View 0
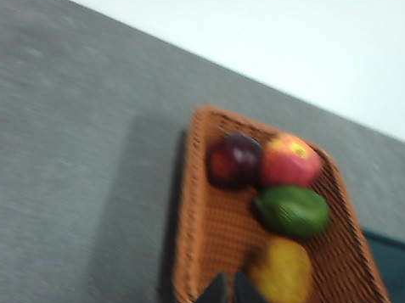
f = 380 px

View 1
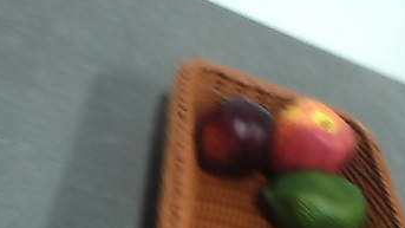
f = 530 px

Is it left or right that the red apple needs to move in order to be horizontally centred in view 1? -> left
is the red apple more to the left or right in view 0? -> right
